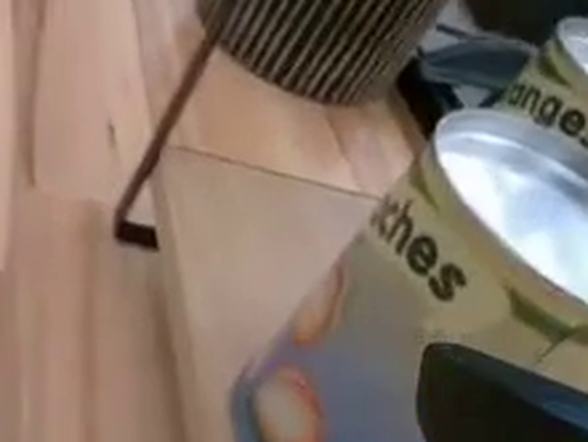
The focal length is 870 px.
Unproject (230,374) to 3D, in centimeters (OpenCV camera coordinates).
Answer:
(-2.0, 4.6, 26.4)

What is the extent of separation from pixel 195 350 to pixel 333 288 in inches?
2.23

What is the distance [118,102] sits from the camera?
421mm

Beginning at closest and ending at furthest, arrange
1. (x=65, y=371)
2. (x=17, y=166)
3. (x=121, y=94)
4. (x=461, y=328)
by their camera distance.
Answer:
(x=461, y=328) → (x=65, y=371) → (x=17, y=166) → (x=121, y=94)

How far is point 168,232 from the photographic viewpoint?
0.300 m

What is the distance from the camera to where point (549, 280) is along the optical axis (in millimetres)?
190

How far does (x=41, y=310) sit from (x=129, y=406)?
1.86 inches

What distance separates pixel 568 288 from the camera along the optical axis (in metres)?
0.190

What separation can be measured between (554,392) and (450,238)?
0.328ft

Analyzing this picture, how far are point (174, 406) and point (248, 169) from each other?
0.099 meters

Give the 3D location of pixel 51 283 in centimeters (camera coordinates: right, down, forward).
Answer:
(-9.0, 2.4, 31.4)

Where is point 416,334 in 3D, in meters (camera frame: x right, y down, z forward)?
(0.026, 0.026, 0.207)

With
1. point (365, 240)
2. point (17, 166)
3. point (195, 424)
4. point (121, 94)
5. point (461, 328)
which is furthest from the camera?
point (121, 94)

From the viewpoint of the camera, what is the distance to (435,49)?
55.5cm

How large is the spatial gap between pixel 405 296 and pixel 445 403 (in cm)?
9.8

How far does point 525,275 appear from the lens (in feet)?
0.626

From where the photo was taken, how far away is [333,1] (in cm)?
47.4

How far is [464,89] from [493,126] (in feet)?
1.159

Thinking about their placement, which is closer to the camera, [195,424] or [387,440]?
[387,440]

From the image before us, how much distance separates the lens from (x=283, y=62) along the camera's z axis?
49.8 cm

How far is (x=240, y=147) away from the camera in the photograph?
1.453 feet

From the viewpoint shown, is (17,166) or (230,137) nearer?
(17,166)

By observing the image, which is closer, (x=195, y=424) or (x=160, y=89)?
(x=195, y=424)
